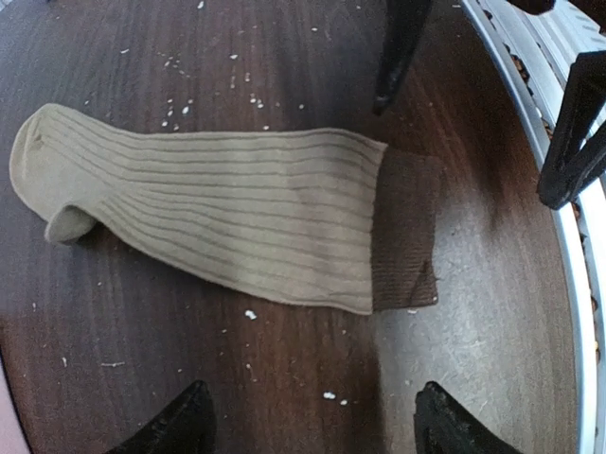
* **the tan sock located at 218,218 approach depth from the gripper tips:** 75 mm.
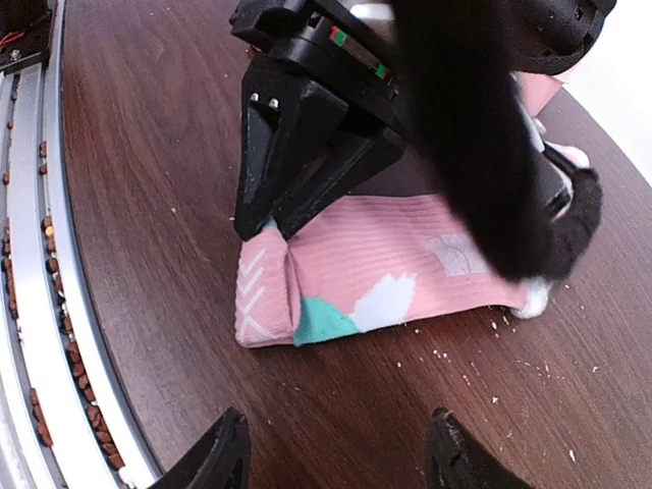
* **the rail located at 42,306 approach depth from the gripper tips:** 41 mm.
